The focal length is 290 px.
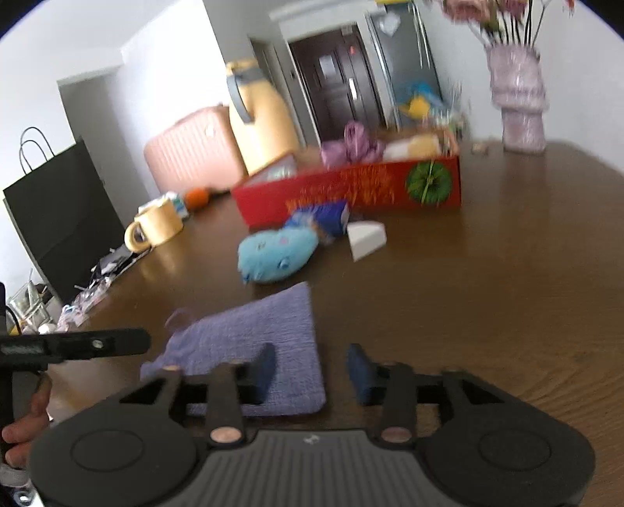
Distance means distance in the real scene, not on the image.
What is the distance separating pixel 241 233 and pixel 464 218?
1.066 ft

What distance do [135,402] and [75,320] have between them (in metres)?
0.49

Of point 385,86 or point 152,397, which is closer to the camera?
point 152,397

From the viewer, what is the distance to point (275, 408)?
0.17m

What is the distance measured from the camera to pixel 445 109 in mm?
1857

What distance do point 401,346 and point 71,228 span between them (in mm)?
717

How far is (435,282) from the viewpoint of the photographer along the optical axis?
0.751 feet

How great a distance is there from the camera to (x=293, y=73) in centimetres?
384.0

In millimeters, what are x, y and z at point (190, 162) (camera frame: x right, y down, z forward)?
(-330, -317, 689)

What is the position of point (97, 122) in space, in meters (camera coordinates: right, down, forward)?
(-3.071, -2.252, 2.823)

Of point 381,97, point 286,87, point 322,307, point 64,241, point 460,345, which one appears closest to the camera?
point 460,345

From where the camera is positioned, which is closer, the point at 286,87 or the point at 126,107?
the point at 126,107

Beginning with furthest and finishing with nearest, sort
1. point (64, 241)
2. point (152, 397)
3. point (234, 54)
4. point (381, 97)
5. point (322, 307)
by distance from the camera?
1. point (381, 97)
2. point (234, 54)
3. point (64, 241)
4. point (322, 307)
5. point (152, 397)

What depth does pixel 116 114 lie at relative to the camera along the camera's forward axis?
2718 mm

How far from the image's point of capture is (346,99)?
403.8cm

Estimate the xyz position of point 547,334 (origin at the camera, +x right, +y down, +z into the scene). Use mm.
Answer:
(162, 37, 149)

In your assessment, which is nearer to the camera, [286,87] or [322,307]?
[322,307]

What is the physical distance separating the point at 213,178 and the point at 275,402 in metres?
0.69

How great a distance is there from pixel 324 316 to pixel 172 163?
0.71 metres

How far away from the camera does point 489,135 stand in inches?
48.88

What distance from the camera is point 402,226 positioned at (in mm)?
321

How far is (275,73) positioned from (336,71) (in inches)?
42.51

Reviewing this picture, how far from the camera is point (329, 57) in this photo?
3.64 meters
